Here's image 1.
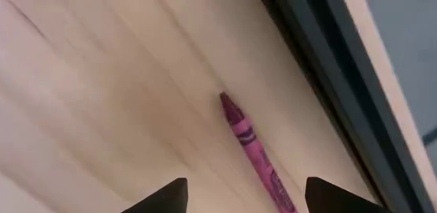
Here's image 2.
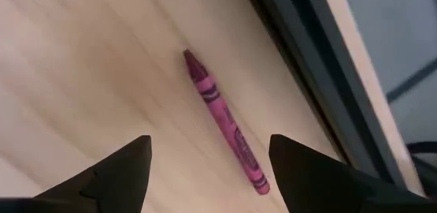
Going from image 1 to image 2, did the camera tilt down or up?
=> down
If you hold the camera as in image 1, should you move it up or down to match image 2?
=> down
